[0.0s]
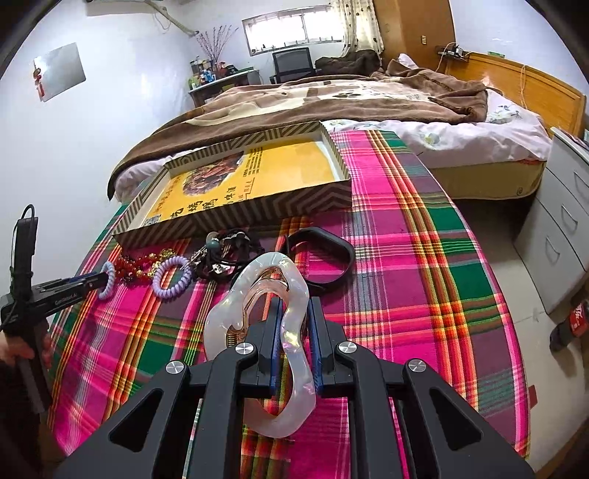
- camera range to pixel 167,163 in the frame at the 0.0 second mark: 40.2 cm
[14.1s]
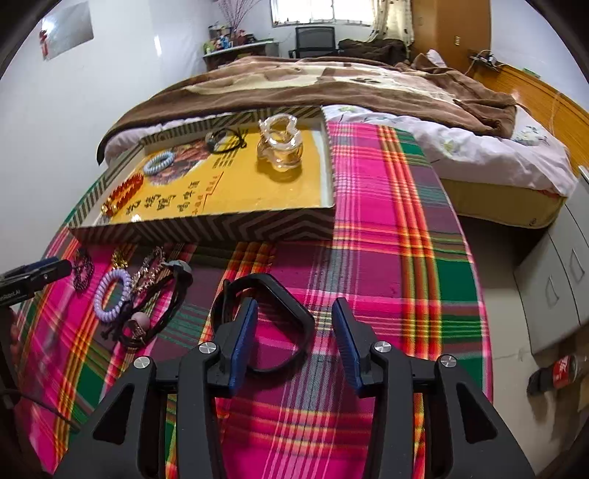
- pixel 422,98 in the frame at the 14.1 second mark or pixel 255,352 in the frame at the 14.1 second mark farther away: Pixel 422,98 in the frame at the 14.1 second mark
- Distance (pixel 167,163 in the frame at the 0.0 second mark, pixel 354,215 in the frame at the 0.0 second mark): 39.9 cm
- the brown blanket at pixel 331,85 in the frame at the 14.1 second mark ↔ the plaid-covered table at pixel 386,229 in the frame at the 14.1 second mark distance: 74.2 cm
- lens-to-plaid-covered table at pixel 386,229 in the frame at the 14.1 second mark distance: 17.8 cm
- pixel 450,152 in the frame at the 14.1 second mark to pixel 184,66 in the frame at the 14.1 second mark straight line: 233.0 cm
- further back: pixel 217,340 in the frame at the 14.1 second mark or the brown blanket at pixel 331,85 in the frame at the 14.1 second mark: The brown blanket at pixel 331,85 in the frame at the 14.1 second mark
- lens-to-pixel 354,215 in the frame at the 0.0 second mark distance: 22.8 cm
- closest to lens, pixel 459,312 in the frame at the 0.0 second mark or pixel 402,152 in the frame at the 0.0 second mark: Pixel 459,312 in the frame at the 0.0 second mark
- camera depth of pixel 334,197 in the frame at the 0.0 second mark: 22.6 cm
